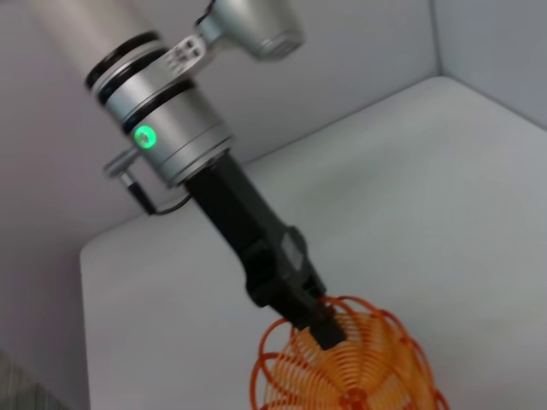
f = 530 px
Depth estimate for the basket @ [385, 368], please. ~29.0 centimetres
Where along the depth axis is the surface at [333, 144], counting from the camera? ~65.8 centimetres
